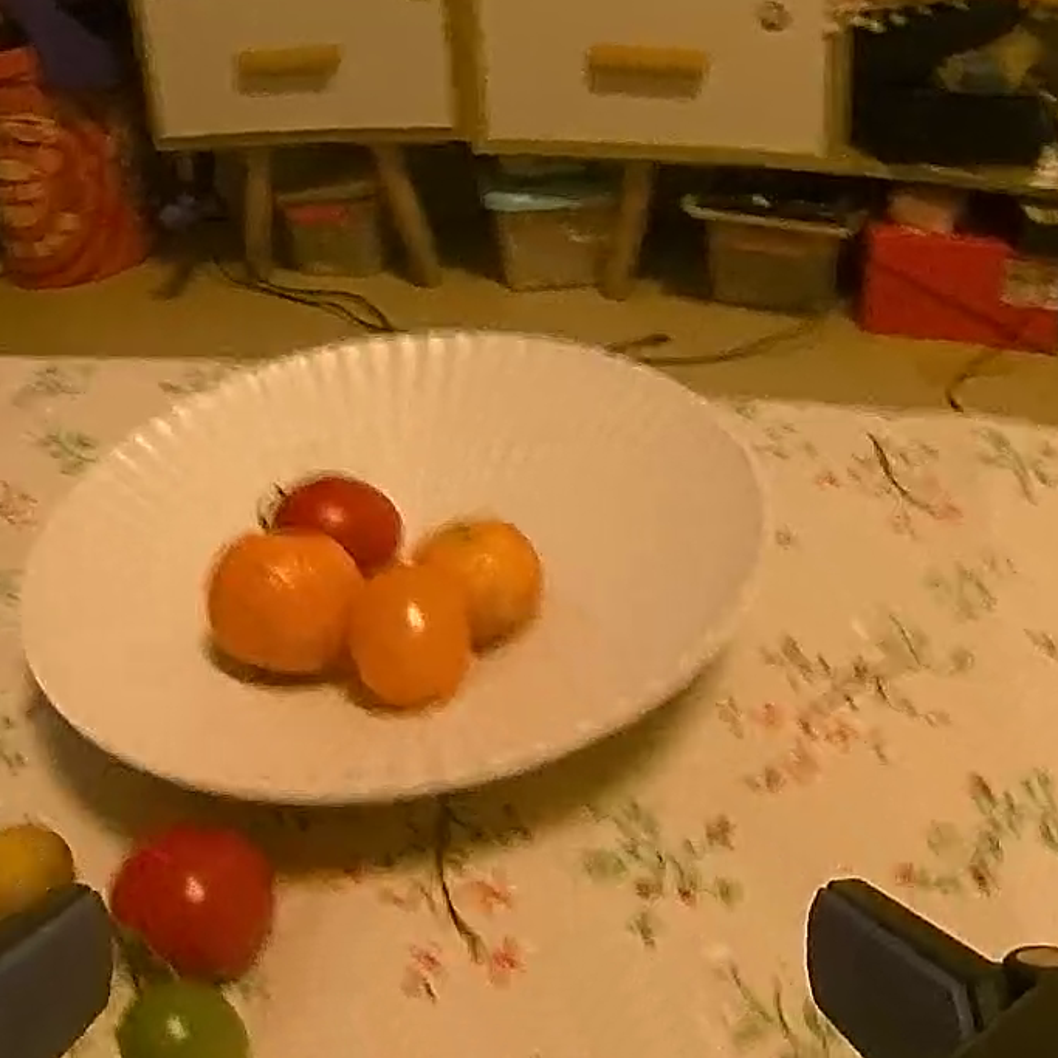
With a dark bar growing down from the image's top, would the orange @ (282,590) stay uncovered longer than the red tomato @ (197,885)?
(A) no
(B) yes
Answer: (A)
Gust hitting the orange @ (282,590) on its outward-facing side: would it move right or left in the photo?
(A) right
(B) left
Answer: (A)
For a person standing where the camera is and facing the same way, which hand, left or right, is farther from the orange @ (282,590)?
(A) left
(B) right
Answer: (B)
